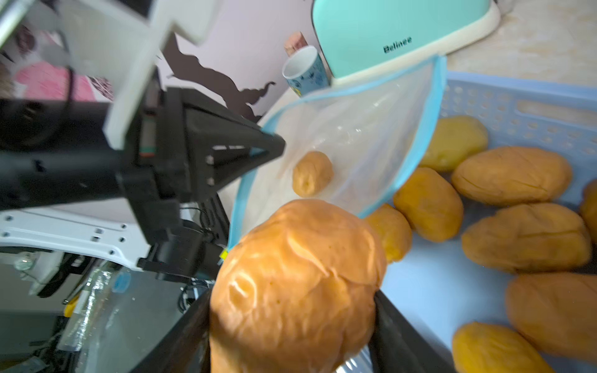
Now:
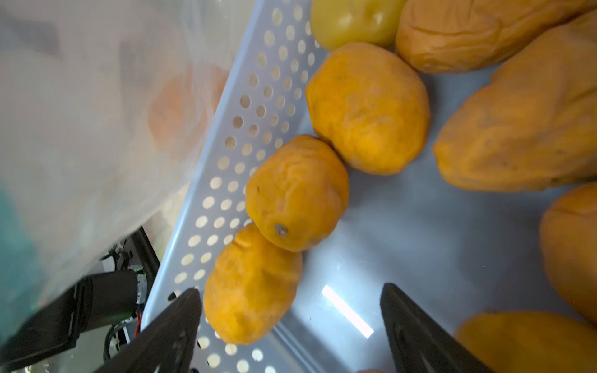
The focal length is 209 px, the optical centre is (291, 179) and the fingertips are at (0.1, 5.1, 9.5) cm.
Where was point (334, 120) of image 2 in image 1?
[412, 205]
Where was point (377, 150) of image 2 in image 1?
[432, 228]
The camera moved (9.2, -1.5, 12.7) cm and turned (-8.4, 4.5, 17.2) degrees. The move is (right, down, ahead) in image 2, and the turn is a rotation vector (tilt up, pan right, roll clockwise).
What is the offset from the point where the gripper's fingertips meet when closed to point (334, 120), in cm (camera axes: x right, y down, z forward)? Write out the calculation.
Match in image 1: (412, 205)
Lens distortion: small
Corrected for the turn = (412, 205) rotated by (8.4, -4.5, -17.2) degrees = (389, 141)
Parallax in x = 389 − 334 = 55 px
Pixels from centre = 389 − 291 = 98 px
Depth = (focal length × move right − pixels from centre × move ahead) / parallax = (209 × 9.2 − 98 × 12.7) / 55 = (1922.8 − 1244.6) / 55 = 678.2 / 55 = 12.3 cm
Right of the camera ≈ 2.6 cm
Down from the camera ≈ -3.3 cm
From the fingertips = (right, down, depth) − fingertips = (2.6, -3.3, 12.3) − (0.1, 5.1, 9.5) = (2.5, -8.4, 2.8) cm
If I closed now, would that point be between the fingertips? no
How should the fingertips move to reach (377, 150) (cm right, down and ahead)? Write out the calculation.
Match in image 1: (432, 228)
Lens distortion: small
Corrected for the turn = (432, 228) rotated by (8.4, -4.5, -17.2) degrees = (412, 157)
Parallax in x = 412 − 377 = 35 px
Pixels from centre = 412 − 291 = 121 px
Depth = (focal length × move right − pixels from centre × move ahead) / parallax = (209 × 9.2 − 121 × 12.7) / 35 = (1922.8 − 1536.7) / 35 = 386.1 / 35 = 11.0 cm
Right of the camera = (x − centre x) × depth / focal length = (377 − 291) × 11.0 / 209 = 4.5 cm
Down from the camera = (y − centre y) × depth / focal length = (150 − 179) × 11.0 / 209 = -1.5 cm
From the fingertips = (right, down, depth) − fingertips = (4.5, -1.5, 11.0) − (0.1, 5.1, 9.5) = (4.4, -6.6, 1.5) cm
If I closed now, would that point be between the fingertips? no
